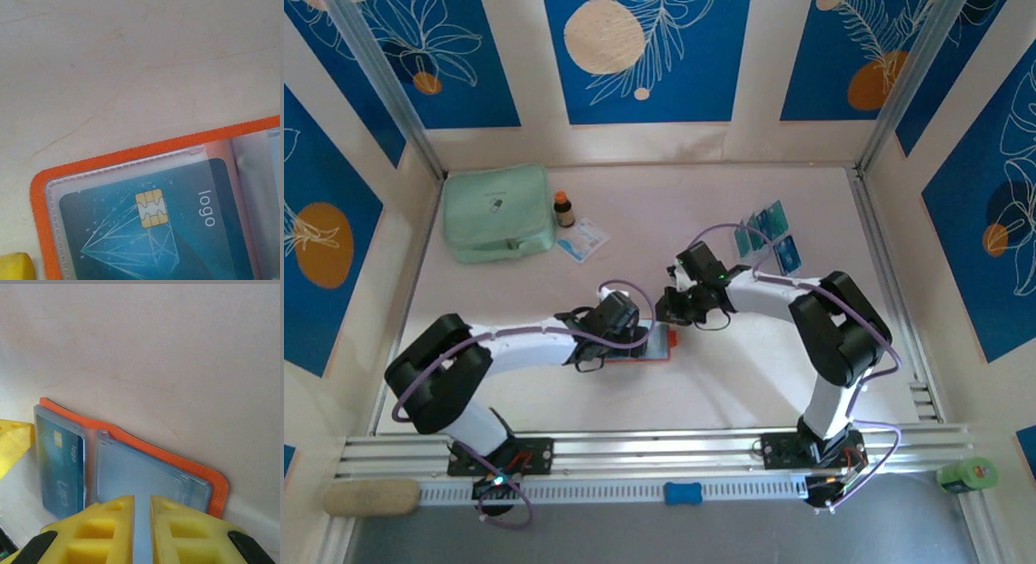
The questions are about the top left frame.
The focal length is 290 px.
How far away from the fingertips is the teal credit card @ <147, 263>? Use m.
0.006

